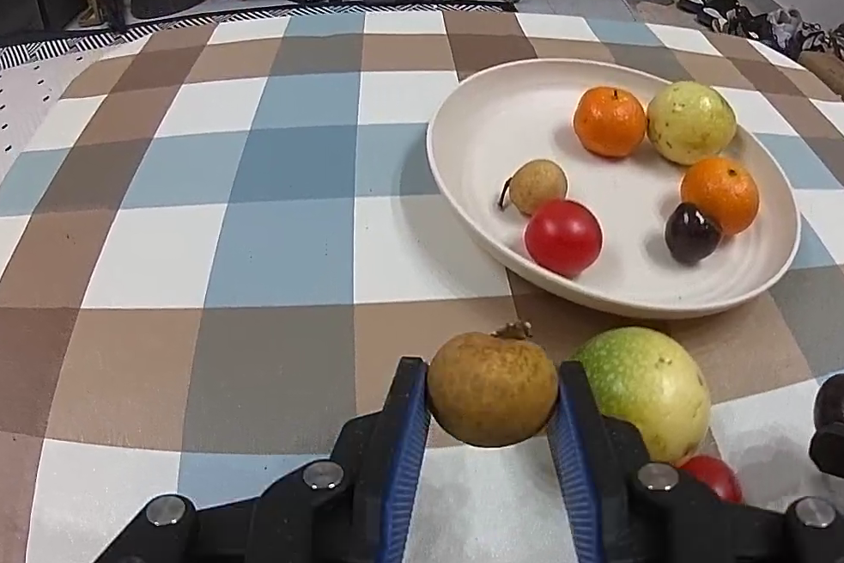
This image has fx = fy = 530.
The camera is separated from the desk at (163, 232) by 9.8 inches.
The brown longan at (494, 400) measures 1.0 inches across.
Weighing the plate at (498, 129) against the brown longan at (494, 400) for camera distance, the nearer is the brown longan.
